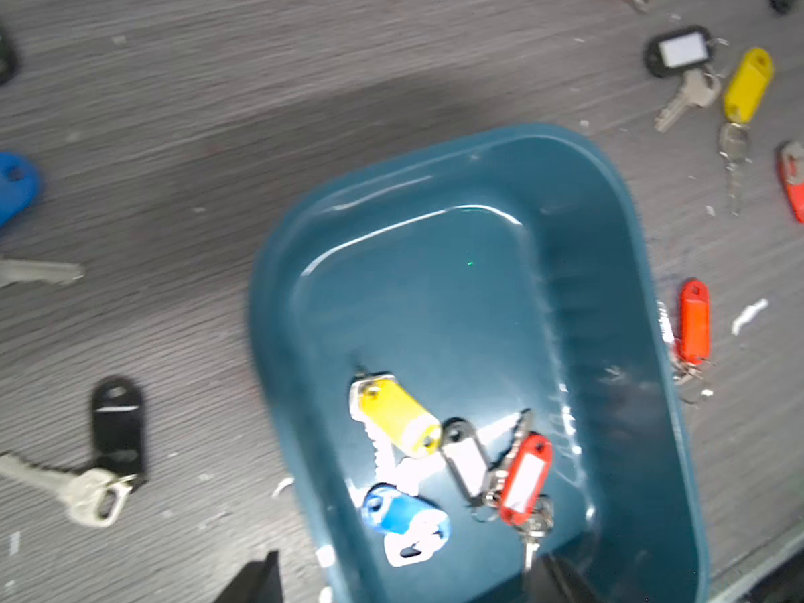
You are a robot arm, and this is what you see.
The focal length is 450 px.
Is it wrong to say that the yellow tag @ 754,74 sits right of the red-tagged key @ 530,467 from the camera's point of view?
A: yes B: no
B

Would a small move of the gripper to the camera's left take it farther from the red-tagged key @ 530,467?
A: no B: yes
B

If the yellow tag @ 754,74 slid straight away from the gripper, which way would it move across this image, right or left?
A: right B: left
A

